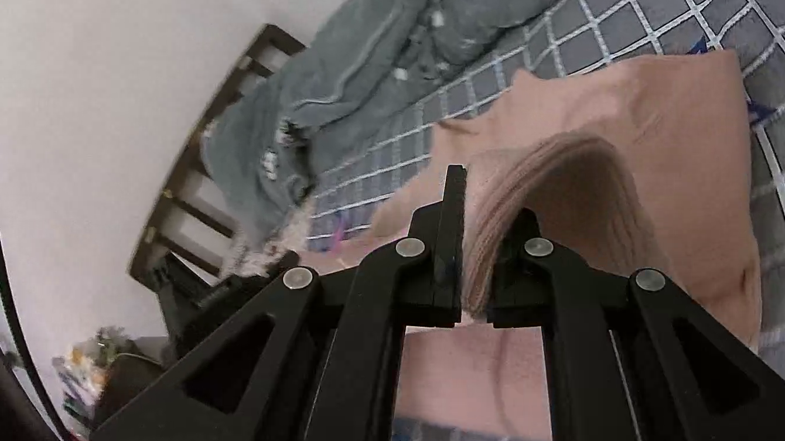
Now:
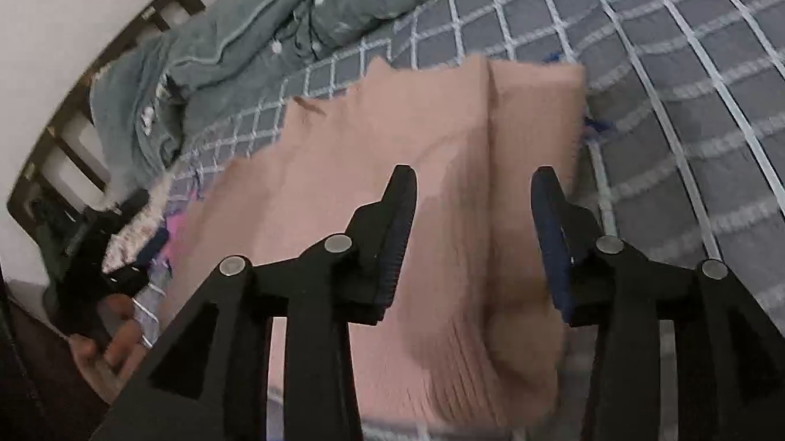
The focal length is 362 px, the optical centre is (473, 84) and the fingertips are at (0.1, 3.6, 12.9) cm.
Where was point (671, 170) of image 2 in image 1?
out of view
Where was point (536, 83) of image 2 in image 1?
[693, 74]
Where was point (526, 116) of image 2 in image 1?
[692, 110]
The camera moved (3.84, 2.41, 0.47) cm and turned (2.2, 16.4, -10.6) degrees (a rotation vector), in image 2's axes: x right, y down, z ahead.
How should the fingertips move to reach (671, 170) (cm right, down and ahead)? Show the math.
Same point in image 1: out of view, so can't triangulate
Estimated depth ≈ 14.6 cm
Right of the camera ≈ 9.1 cm
Down from the camera ≈ 4.0 cm
From the fingertips = (right, down, depth) - fingertips = (9.1, 4.0, 14.6) - (0.1, 3.6, 12.9) = (9.0, 0.4, 1.7) cm
Between the fingers? no
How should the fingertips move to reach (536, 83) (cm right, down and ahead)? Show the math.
Same point in image 1: (693, 74)
Lens distortion: too large to triangulate
Estimated depth ≈ 20.7 cm
Right of the camera = (x - centre x) * depth / focal length = (536 - 473) * 20.7 / 362 = 3.6 cm
Down from the camera = (y - centre y) * depth / focal length = (83 - 84) * 20.7 / 362 = -0.1 cm
From the fingertips = (right, down, depth) - fingertips = (3.6, -0.1, 20.7) - (0.1, 3.6, 12.9) = (3.5, -3.7, 7.8) cm
Between the fingers? no
